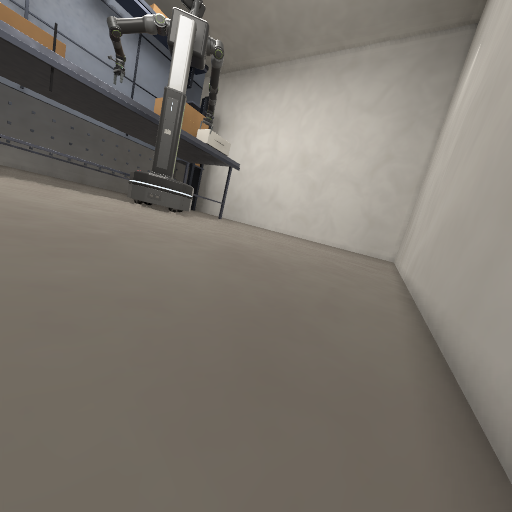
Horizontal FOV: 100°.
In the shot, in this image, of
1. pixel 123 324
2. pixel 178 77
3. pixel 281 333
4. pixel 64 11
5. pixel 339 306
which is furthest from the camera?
pixel 64 11

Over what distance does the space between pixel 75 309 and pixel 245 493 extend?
162 mm

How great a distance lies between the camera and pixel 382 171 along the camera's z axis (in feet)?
10.122

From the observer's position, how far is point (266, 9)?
302.2 centimetres

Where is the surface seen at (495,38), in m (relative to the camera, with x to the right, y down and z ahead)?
(0.787, -0.714, 0.703)

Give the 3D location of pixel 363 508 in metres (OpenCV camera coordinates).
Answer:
(0.041, 0.097, 0.082)

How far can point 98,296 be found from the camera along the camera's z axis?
18.7cm

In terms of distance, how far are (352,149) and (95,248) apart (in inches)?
149.75

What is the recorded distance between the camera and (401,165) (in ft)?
9.728

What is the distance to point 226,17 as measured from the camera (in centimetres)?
329.7

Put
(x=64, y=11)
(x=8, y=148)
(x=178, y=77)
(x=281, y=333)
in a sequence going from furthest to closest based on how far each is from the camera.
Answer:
(x=8, y=148)
(x=64, y=11)
(x=178, y=77)
(x=281, y=333)

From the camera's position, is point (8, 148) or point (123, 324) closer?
point (123, 324)

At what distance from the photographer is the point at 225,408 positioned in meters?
0.110

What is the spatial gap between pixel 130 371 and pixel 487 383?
9.32 inches

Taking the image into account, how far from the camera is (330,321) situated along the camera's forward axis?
10.29 inches

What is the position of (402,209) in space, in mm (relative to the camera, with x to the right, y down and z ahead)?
(2027, -643, 2962)

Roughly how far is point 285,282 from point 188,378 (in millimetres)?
290

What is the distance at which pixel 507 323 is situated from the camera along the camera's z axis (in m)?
0.152

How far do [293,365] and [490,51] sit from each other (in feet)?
3.966

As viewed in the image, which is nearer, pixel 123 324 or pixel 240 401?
pixel 240 401

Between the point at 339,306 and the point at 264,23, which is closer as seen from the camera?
the point at 339,306

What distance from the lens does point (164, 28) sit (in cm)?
172.8

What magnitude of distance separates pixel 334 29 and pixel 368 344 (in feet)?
14.760
